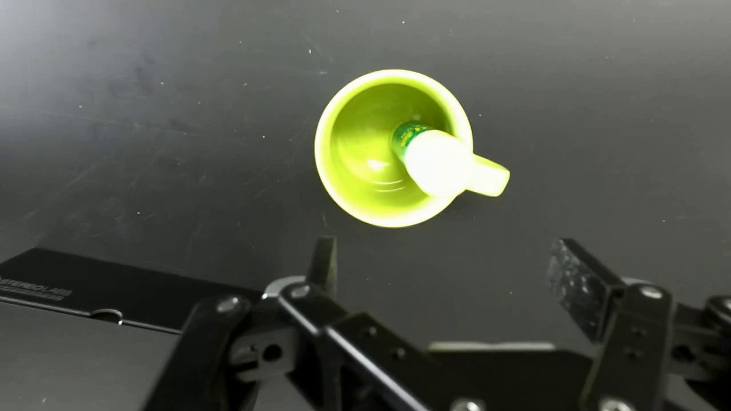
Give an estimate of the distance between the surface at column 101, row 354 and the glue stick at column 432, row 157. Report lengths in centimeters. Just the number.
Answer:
33.9
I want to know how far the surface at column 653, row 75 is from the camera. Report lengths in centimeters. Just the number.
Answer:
31.3
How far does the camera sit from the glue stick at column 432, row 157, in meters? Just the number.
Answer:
0.227
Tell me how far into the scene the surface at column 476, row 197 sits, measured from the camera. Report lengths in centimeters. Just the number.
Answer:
33.6
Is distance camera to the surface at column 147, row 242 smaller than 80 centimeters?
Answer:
yes
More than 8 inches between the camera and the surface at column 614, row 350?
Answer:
no
